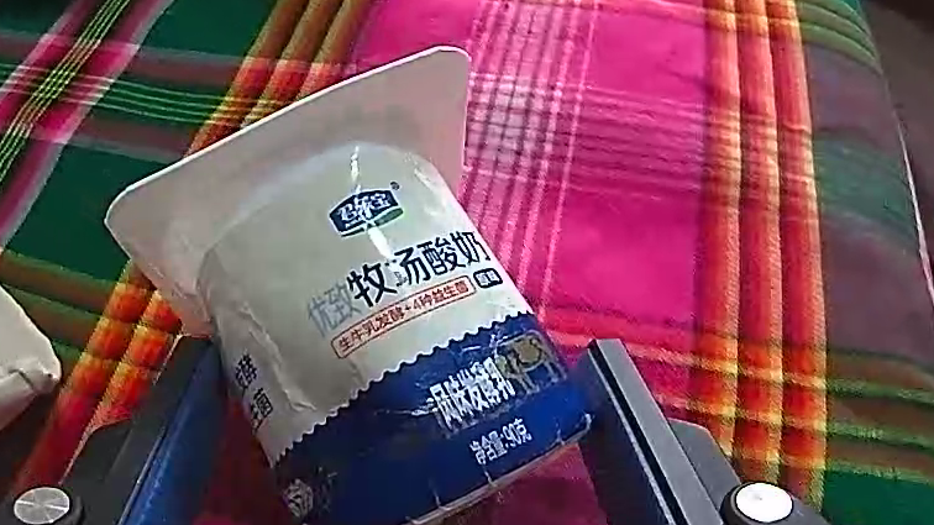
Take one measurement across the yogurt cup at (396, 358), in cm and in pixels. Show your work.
Physical size ~ 6.0 cm
Edge pixels: (273, 115), (470, 503)
Size in the image = sqrt((470 - 273)**2 + (503 - 115)**2) = 435 px
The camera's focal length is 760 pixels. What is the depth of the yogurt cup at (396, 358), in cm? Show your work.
Depth = focal length * physical size / size in the image = 760 * 6.0 / 435 = 10.5 cm
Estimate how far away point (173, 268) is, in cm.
11.0
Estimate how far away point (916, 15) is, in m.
0.310
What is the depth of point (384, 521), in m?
0.090
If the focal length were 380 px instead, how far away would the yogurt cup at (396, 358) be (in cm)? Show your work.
Depth = focal length * physical size / size in the image = 380 * 6.0 / 435 = 5.2 cm
